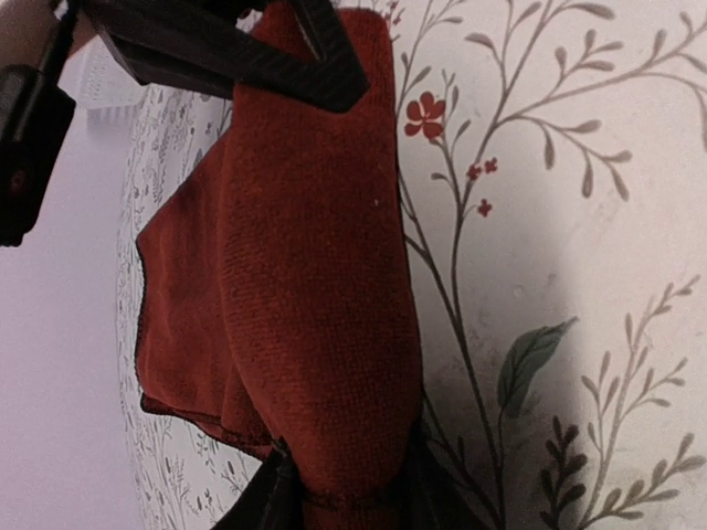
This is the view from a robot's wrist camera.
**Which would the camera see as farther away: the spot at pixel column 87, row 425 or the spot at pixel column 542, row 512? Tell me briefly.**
The spot at pixel column 87, row 425, by depth.

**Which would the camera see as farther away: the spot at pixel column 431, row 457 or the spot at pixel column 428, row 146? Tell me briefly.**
The spot at pixel column 428, row 146, by depth.

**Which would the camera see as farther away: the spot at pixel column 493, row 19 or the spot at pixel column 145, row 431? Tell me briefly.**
The spot at pixel column 145, row 431, by depth.

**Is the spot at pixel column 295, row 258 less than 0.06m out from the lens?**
No.

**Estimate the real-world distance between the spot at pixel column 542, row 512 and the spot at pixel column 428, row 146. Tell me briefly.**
Around 0.10m, point to point.

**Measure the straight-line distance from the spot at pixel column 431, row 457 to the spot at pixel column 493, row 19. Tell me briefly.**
The distance is about 0.11m.

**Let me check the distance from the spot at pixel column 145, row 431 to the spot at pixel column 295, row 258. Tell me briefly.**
Around 0.36m.

